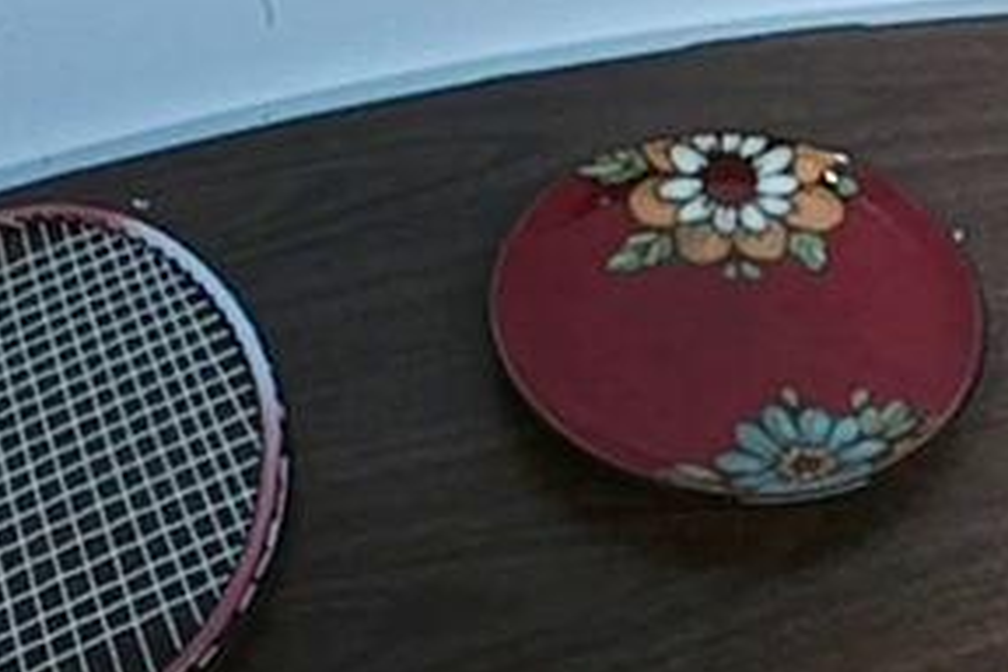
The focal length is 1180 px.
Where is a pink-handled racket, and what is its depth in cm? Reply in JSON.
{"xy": [19, 488], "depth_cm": 34.6}
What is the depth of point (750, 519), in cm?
34.3
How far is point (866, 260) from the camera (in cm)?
38.8
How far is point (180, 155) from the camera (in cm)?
44.2
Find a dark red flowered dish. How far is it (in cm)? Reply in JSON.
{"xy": [736, 313], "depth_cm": 37.9}
